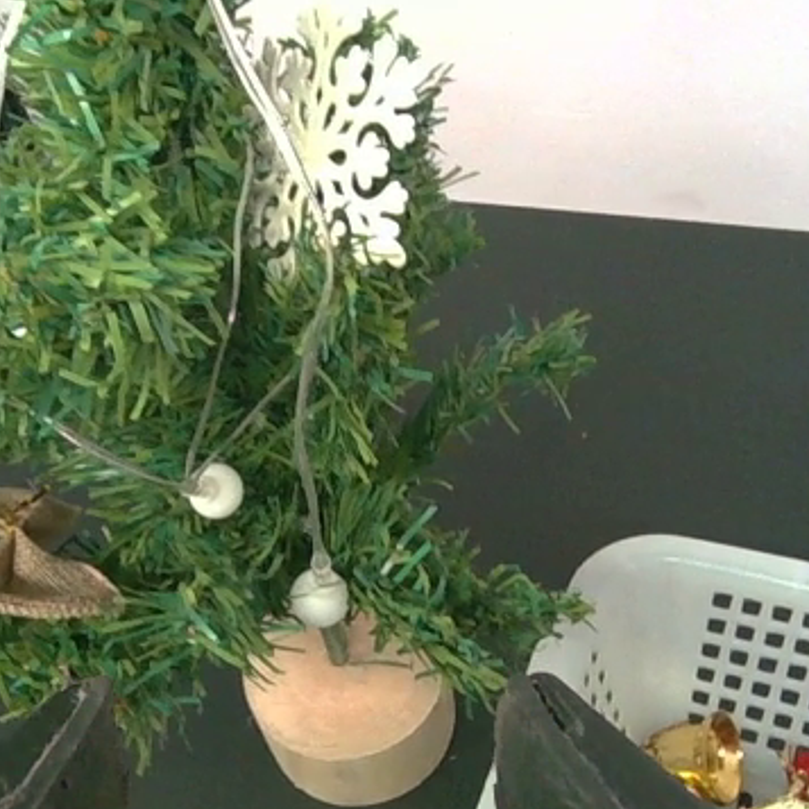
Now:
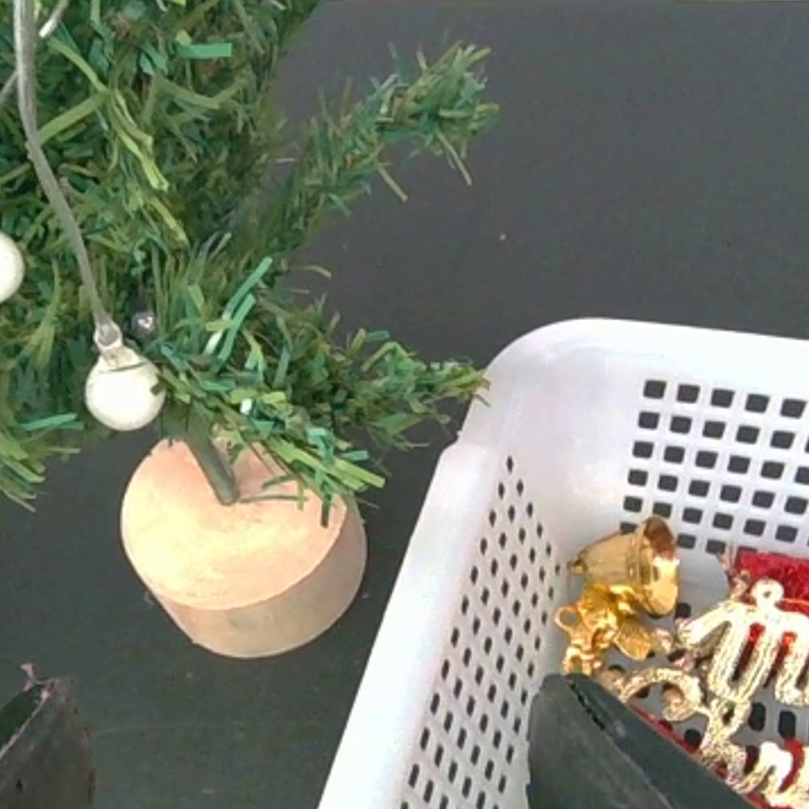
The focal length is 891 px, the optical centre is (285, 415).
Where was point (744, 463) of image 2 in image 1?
[801, 672]
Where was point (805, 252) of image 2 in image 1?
out of view
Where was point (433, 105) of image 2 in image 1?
[544, 358]
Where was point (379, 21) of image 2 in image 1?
[477, 227]
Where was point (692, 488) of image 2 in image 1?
[754, 688]
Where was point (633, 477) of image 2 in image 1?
[701, 673]
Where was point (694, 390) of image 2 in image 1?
[757, 605]
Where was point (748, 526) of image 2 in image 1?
[806, 728]
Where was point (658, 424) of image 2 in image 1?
[724, 631]
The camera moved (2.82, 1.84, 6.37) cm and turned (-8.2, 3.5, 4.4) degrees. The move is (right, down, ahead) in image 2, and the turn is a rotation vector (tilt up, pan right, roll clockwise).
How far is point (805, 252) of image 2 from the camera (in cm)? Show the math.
In image 1: out of view, so can't triangulate
Depth ≈ 42.5 cm
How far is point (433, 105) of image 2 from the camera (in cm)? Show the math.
In image 1: (544, 358)
Lens distortion: small
With the camera's turn undone = (544, 358) rotated by (8.2, -3.5, -4.4) degrees = (481, 212)
Disparity in y = 212 − 105 = 107 px
Pixels from centre = 212 − 415 = -203 px
Depth = (focal length × move down − pixels from centre × move ahead) / disparity = (891 × 1.84 − (-203) × 6.37) / 107 = (1639.44 − (-1293.11)) / 107 = 2932.55 / 107 = 27.4 cm
